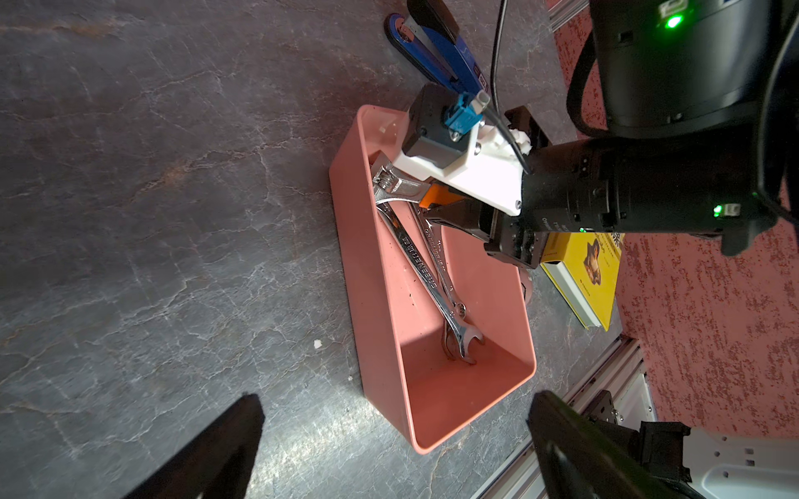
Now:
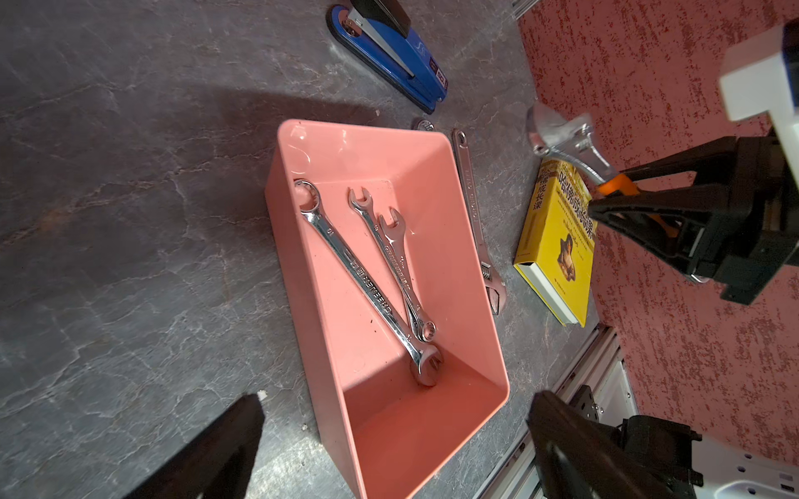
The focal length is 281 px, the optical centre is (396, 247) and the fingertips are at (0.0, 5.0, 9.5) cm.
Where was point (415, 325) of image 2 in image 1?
[451, 303]
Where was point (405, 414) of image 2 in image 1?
[438, 381]
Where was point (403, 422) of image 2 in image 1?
[436, 386]
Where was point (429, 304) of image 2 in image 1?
[460, 287]
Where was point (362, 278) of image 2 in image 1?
[411, 254]
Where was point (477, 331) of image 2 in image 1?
[508, 315]
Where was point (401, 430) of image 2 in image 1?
[435, 391]
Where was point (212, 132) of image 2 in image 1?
[290, 116]
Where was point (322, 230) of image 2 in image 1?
[381, 208]
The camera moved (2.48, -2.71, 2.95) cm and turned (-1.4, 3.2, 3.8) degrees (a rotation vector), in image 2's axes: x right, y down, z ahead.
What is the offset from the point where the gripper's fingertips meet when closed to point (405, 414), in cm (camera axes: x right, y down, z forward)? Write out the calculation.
Match in image 1: (438, 381)
Lens distortion: small
With the camera's turn undone = (438, 381) rotated by (1.4, -3.2, -3.8) degrees = (430, 369)
Disparity in y = 369 - 414 = -45 px
Pixels from centre = 369 - 247 = 122 px
Depth = (focal length · move down - pixels from centre · move ahead) / disparity = (281 · (-2.71) - 122 · 2.95) / (-45) = (-761.51 - 359.9) / (-45) = -1121.41 / (-45) = 24.9 cm
Right of the camera ≈ 0.8 cm
Down from the camera ≈ 14.0 cm
Offset = (right, down, depth) - fingertips = (0.8, 14.0, 24.9) - (0.0, 5.0, 9.5) = (0.8, 9.0, 15.4) cm
Between the fingers? no
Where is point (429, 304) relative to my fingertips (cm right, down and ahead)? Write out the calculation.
Match in image 1: (460, 287)
Lens distortion: small
With the camera's turn undone = (460, 287) rotated by (1.4, -3.2, -3.8) degrees = (446, 276)
Disparity in y = 276 - 304 = -28 px
Pixels from centre = 276 - 247 = 29 px
Depth = (focal length · move down - pixels from centre · move ahead) / disparity = (281 · (-2.71) - 29 · 2.95) / (-28) = (-761.51 - 85.55) / (-28) = -847.06 / (-28) = 30.3 cm
Right of the camera ≈ 3.5 cm
Down from the camera ≈ 5.8 cm
Offset = (right, down, depth) - fingertips = (3.5, 5.8, 30.3) - (0.0, 5.0, 9.5) = (3.5, 0.8, 20.8) cm
Between the fingers? no
